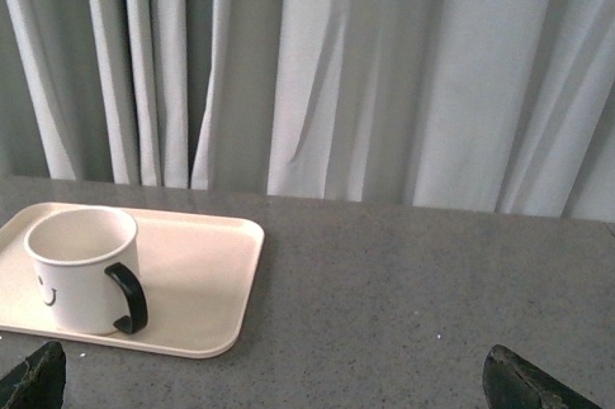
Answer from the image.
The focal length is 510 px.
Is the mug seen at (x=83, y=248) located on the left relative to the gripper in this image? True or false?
true
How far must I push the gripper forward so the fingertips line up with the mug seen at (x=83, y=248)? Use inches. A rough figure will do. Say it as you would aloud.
thirteen inches
